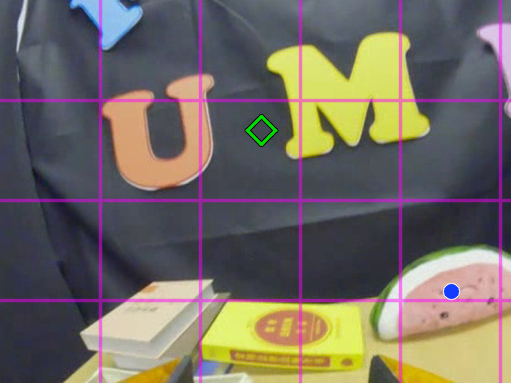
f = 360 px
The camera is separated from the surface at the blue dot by 50.9 cm.
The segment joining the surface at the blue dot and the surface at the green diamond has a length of 60.4 cm.
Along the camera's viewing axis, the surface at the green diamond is 88.3 cm out.
